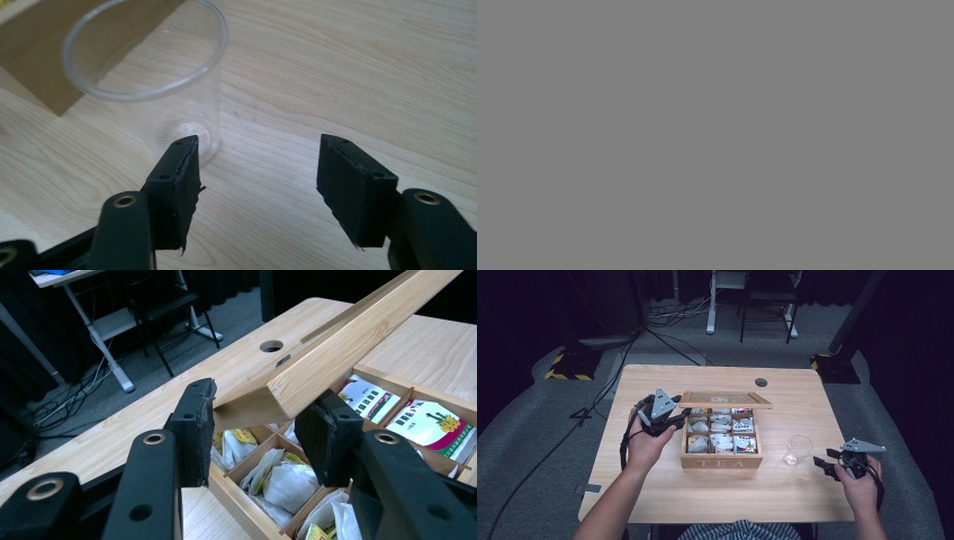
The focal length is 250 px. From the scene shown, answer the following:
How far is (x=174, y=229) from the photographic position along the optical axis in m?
0.07

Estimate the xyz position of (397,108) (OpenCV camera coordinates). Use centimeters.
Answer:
(13.1, -2.2, 19.9)

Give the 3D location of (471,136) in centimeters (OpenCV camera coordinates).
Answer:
(17.6, 0.1, 18.4)

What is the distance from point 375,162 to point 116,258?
7.3 centimetres

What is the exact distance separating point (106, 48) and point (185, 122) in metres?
0.10

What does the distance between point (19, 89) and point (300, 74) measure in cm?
22.6

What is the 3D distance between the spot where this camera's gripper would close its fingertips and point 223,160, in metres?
0.07

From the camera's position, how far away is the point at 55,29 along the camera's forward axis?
17.1 centimetres

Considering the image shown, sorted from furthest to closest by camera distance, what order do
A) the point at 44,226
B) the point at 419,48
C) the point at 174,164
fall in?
the point at 419,48 → the point at 44,226 → the point at 174,164

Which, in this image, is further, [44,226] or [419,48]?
[419,48]

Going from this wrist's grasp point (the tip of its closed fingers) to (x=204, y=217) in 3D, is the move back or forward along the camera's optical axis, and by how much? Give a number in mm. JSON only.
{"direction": "forward", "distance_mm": 45}

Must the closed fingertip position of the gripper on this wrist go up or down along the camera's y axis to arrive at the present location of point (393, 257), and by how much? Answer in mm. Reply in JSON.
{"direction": "down", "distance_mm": 27}

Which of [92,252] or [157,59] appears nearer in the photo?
[92,252]

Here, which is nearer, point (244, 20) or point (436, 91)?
point (436, 91)

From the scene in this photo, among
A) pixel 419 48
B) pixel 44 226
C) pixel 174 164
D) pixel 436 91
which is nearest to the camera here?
pixel 174 164

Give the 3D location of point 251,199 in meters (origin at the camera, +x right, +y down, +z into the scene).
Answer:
(0.009, 0.043, 0.162)

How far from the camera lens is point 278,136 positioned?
0.614 ft

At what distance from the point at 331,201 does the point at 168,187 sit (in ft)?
0.19

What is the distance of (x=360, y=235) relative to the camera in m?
0.07

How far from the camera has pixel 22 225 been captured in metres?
0.16

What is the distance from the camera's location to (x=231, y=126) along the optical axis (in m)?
0.19

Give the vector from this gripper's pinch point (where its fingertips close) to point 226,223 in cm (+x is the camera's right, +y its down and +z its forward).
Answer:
(-1.6, 5.0, 4.3)

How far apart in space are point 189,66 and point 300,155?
0.13m

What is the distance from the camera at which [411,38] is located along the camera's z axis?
0.24 m

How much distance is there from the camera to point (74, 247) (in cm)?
6.1

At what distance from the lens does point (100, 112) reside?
201mm

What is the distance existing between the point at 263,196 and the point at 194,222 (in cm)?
4.8
